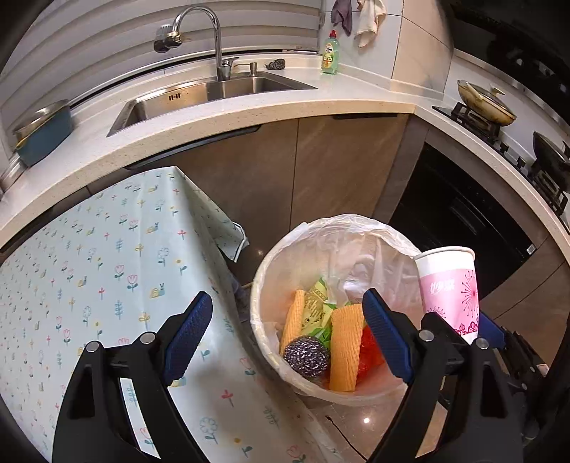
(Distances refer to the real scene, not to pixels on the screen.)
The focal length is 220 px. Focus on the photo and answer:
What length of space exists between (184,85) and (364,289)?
0.900 metres

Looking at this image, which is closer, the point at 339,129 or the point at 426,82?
the point at 339,129

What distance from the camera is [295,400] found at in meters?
0.280

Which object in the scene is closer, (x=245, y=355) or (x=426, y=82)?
(x=245, y=355)

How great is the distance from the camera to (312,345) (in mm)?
299

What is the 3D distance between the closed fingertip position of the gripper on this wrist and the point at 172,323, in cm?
7.0

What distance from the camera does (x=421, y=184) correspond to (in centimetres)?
75.1

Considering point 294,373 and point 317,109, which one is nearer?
point 294,373

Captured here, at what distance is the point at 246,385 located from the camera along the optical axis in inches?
5.99

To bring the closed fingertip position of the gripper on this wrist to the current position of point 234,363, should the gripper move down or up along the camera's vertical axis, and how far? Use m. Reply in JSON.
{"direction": "down", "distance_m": 0.082}

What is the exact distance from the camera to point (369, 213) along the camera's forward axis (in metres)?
1.044

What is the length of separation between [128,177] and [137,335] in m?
0.315

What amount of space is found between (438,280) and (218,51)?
0.886 m

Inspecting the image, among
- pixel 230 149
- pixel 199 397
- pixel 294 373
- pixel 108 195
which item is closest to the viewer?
pixel 199 397

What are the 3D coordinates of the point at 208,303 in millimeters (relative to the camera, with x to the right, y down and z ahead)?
(-42, 39, 110)

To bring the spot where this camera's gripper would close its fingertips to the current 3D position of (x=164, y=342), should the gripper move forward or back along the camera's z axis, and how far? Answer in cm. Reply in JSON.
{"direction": "back", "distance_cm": 6.1}

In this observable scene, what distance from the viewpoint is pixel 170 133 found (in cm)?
33.8

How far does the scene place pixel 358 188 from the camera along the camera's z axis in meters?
0.829

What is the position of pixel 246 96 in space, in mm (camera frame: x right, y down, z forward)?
(-93, -319, 445)

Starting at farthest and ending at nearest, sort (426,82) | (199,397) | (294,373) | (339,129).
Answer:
1. (426,82)
2. (339,129)
3. (294,373)
4. (199,397)

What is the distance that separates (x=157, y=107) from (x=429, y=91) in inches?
49.25

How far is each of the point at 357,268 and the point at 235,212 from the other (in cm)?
37.1

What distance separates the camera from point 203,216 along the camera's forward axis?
0.470 metres

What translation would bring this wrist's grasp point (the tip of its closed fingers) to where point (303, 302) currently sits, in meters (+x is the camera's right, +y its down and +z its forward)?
(0.031, 0.088, 0.234)

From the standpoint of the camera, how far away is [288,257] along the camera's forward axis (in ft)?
0.974

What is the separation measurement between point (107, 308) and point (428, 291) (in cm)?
32.1

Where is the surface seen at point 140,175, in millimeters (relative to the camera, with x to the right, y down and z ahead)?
(-278, -107, 344)
